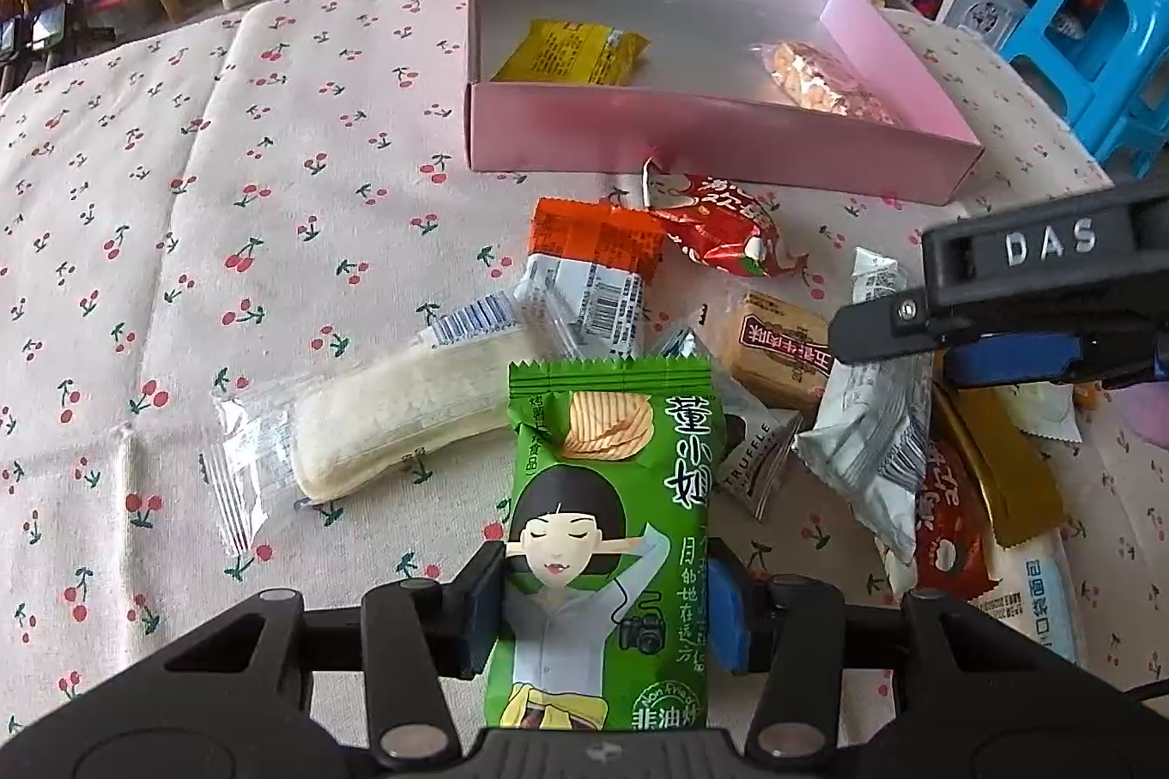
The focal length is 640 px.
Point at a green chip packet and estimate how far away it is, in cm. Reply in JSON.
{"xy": [608, 475], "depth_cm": 14.2}
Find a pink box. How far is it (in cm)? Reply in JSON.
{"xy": [693, 128], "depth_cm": 24.0}
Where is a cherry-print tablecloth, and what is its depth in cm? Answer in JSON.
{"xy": [178, 209], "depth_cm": 22.2}
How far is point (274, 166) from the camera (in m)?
0.238
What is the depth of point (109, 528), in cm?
16.1
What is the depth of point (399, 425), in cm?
17.3
